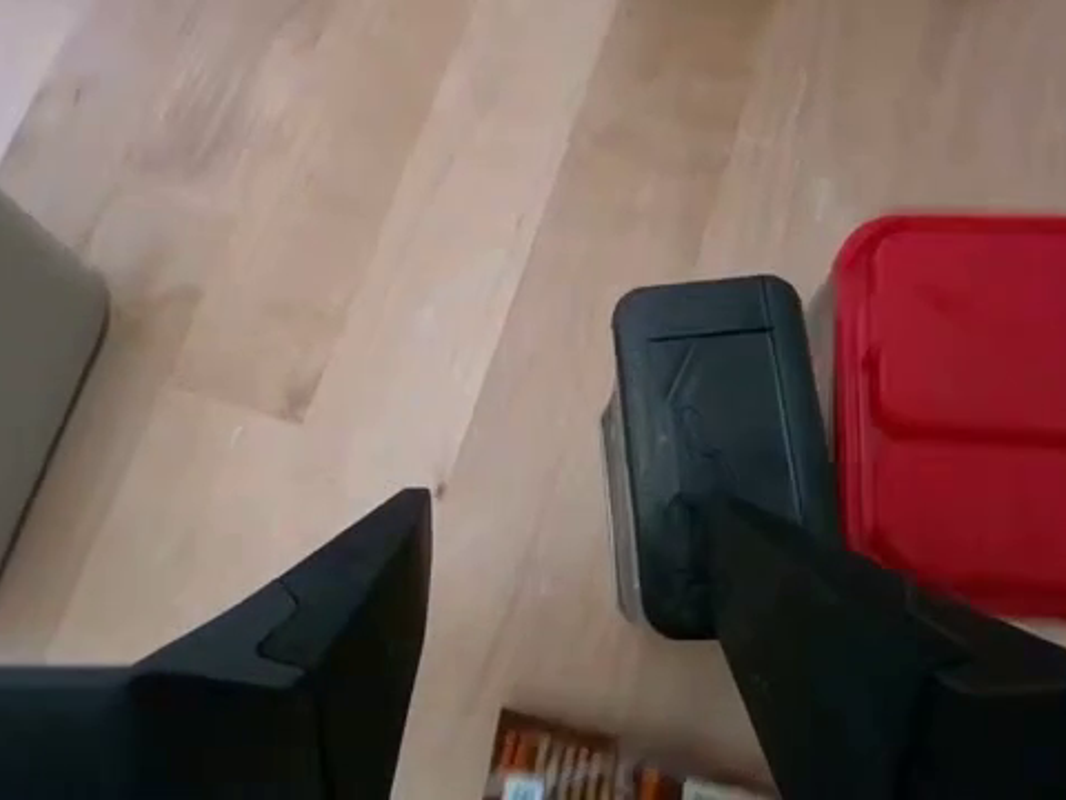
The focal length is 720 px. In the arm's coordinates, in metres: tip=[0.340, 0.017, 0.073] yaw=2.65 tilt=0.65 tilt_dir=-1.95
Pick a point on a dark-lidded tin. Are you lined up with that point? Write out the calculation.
Dark-lidded tin: pixel (713, 447)
Spot straight below the gripper: (562, 571)
Error right in the picture ≈ 0.023 m
Error up in the picture ≈ 0.014 m
Picture right, in the arm's axes = (cos(yaw), sin(yaw)) = (cos(2.65), sin(2.65)) = (-0.882, 0.472)
Picture up, in the arm's axes = (-sin(yaw), cos(yaw)) = (-0.472, -0.882)
Move = error right · picture right + error up · picture up = 0.023 · (-0.882, 0.472) + 0.014 · (-0.472, -0.882) = (-0.027, -0.001) m
Target = tip + move = (0.340, 0.017) + (-0.027, -0.001) = (0.313, 0.016) m
Length of the move = √((-0.027)² + (-0.001)²) = 0.027 m
Lined up (within 0.02 m)? 0.027 ≥ 0.02, so no
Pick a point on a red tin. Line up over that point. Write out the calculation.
Red tin: pixel (1013, 412)
Spot straight below the gripper: (562, 571)
Error right in the picture ≈ 0.069 m
Error up in the picture ≈ 0.018 m
Picture right, in the arm's axes = (cos(yaw), sin(yaw)) = (cos(2.65), sin(2.65)) = (-0.882, 0.472)
Picture up, in the arm's axes = (-sin(yaw), cos(yaw)) = (-0.472, -0.882)
Move = error right · picture right + error up · picture up = 0.069 · (-0.882, 0.472) + 0.018 · (-0.472, -0.882) = (-0.069, 0.017) m
Target = tip + move = (0.340, 0.017) + (-0.069, 0.017) = (0.271, 0.034) m
Length of the move = √((-0.069)² + 0.017²) = 0.071 m
Already lined up (within 0.02 m)? 0.071 ≥ 0.02, so no
